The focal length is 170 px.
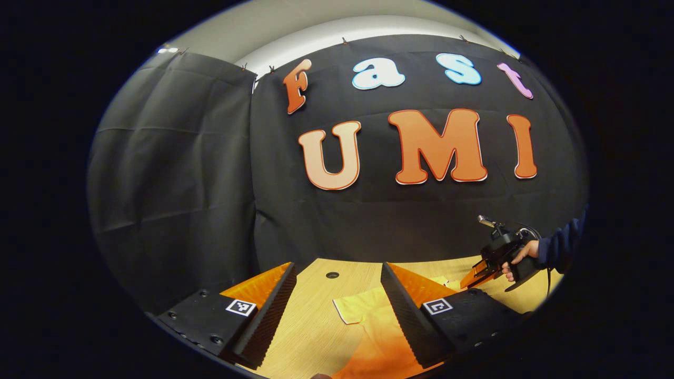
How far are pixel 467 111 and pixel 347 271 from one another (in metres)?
0.925

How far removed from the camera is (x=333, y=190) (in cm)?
75.9

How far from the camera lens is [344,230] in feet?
2.550

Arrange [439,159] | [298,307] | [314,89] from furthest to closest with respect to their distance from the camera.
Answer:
[314,89] → [439,159] → [298,307]

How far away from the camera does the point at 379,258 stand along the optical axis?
0.736 meters

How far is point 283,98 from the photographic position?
2.686 feet

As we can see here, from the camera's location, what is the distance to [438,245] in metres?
0.616

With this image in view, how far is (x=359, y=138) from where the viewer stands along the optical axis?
0.666 metres

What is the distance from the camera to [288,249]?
0.812m

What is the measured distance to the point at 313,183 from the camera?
31.31 inches

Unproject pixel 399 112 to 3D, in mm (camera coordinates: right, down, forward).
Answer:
(255, -376, 578)

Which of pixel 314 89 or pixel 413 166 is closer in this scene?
pixel 413 166

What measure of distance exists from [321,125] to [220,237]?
0.754m

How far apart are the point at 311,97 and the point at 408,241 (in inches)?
36.46

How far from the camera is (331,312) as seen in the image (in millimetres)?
391

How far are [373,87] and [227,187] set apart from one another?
0.850 m

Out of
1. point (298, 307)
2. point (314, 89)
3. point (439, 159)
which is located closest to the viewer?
point (298, 307)

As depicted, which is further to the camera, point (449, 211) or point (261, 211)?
point (261, 211)

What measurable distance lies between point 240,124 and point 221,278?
0.914 metres

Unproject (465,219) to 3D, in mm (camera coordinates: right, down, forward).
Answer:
(539, 123, 549)

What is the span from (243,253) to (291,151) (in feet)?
2.081

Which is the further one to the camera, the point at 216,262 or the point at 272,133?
the point at 272,133

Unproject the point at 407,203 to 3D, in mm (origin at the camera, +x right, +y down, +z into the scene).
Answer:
(283, 46, 638)
